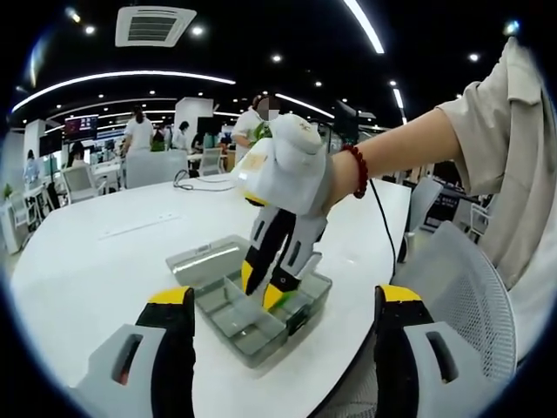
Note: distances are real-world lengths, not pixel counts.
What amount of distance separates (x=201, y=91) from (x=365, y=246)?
6.014 metres

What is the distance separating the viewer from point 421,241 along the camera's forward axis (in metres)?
1.948

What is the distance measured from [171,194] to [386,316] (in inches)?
34.35

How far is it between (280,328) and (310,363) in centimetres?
6.3

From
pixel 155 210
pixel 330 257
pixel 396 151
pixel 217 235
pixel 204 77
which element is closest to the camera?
pixel 396 151

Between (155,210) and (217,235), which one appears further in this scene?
(155,210)

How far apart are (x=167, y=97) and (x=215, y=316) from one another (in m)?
6.153

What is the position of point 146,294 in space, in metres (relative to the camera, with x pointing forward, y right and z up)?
(0.211, -0.220, -0.140)

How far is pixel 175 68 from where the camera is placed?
2703 millimetres

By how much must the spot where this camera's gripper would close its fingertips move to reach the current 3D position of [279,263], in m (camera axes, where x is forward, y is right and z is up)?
(0.064, -0.007, 0.003)

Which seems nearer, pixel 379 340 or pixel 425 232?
pixel 379 340

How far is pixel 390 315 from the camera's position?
6.8 centimetres

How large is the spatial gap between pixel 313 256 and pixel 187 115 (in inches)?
226.22

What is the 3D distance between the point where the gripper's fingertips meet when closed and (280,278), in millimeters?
60

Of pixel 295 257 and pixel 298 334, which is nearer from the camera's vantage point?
pixel 295 257

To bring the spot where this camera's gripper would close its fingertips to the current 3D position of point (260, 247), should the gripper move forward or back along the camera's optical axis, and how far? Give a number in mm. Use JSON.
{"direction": "forward", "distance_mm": 87}

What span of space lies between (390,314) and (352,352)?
16.0 centimetres

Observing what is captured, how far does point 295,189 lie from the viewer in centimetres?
13.5

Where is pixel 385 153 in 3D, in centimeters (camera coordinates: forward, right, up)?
(16.1, 10.6, 5.6)

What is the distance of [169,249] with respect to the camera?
0.342 meters

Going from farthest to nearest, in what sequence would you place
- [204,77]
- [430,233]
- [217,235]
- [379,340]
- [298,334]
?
[204,77], [430,233], [217,235], [298,334], [379,340]

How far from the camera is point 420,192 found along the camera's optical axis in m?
1.185

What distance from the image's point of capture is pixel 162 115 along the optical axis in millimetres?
4494

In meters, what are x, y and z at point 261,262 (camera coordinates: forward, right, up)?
(0.206, -0.025, -0.063)

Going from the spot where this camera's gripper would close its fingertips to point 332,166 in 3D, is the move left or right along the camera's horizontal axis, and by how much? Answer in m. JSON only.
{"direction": "right", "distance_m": 0.042}

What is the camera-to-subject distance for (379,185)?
4.408ft

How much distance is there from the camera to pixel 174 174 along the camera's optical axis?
105.6 cm
